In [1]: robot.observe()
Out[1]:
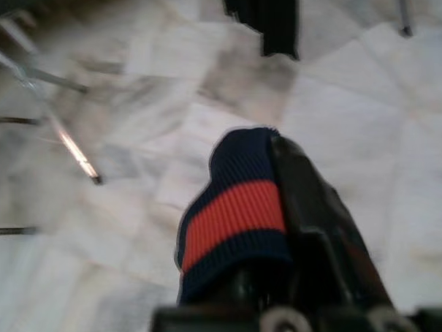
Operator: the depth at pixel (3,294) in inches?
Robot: around 32.5 inches
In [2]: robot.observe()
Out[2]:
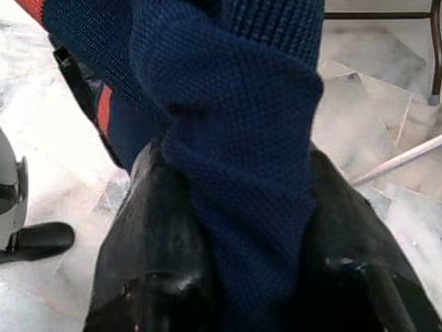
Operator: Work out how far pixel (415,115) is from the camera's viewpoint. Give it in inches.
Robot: around 45.7 inches
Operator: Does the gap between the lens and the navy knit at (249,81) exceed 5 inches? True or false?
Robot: false
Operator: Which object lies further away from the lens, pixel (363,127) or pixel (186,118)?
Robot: pixel (363,127)
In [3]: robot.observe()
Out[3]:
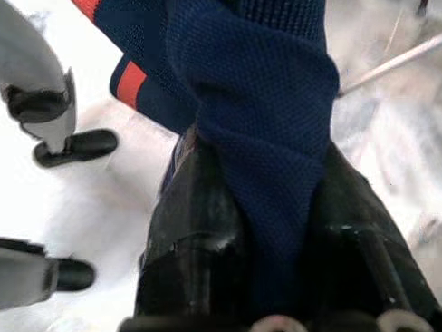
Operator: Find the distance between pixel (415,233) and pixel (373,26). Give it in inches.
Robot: around 23.4 inches
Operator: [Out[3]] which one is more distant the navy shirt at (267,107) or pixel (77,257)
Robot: pixel (77,257)
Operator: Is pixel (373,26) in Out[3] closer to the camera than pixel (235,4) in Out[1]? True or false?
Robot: false
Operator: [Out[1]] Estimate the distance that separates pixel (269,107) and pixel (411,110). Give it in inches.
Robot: around 15.3 inches
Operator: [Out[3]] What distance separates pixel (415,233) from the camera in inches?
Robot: around 37.3 inches
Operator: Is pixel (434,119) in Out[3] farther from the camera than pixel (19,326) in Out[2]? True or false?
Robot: true
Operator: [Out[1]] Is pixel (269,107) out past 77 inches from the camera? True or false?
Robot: false
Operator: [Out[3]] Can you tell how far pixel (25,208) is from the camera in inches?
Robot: around 30.6 inches
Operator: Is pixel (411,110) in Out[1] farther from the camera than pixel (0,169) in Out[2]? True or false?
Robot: true
